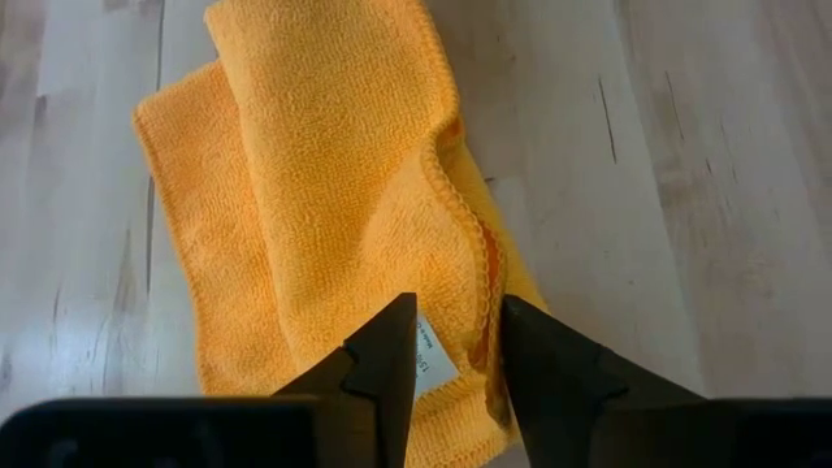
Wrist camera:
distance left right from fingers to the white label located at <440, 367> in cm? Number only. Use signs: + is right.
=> -0.4
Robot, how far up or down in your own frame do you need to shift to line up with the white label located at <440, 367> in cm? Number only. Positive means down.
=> 1.8
